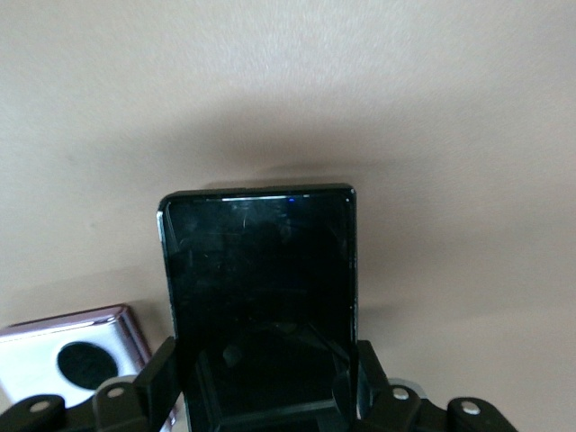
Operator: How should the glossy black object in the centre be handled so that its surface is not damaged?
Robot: Gently, avoiding scratches
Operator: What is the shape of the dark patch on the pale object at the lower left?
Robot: Round
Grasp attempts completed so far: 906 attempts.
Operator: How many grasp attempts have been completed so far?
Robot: A total of 906 grasp attempts have been completed so far.
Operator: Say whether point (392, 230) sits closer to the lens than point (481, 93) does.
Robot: No
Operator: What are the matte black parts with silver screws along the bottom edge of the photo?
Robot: The gripper's fingers
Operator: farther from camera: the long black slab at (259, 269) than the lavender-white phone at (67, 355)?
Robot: No
